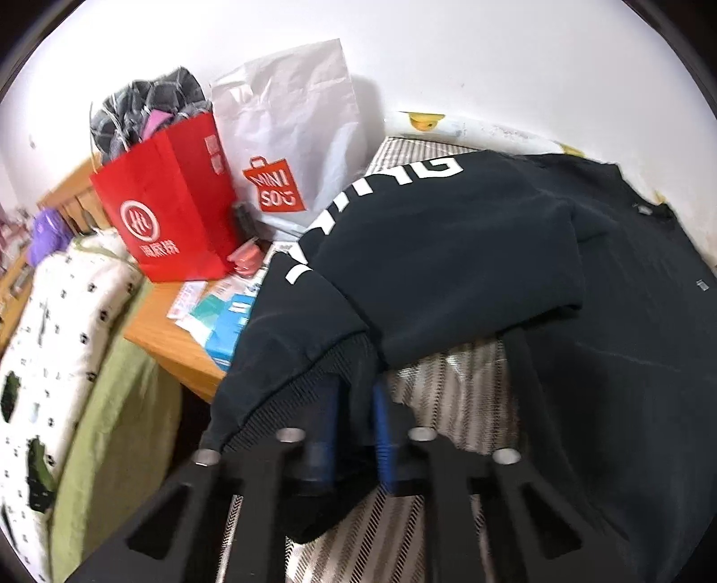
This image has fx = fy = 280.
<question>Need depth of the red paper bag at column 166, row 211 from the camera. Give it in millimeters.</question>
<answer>Around 317 millimeters</answer>
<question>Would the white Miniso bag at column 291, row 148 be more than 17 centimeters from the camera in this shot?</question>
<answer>Yes</answer>
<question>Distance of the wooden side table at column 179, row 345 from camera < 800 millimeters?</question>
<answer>Yes</answer>
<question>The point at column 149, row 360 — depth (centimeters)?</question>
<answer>Around 45.7 centimeters</answer>
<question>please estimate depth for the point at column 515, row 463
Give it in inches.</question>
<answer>Around 2.4 inches</answer>
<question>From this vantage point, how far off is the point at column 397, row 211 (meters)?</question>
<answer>Around 0.206 meters</answer>
